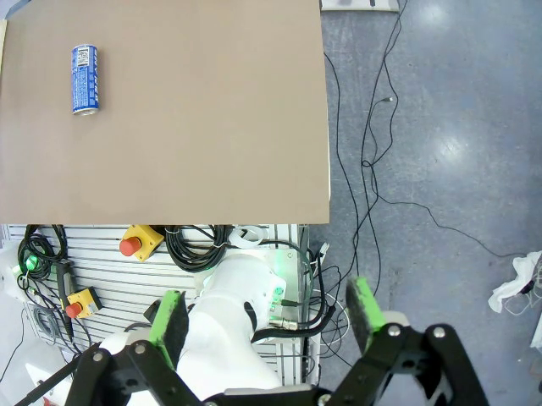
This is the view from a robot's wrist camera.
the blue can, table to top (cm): 5.2
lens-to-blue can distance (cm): 43.8
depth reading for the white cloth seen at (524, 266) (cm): 119.8
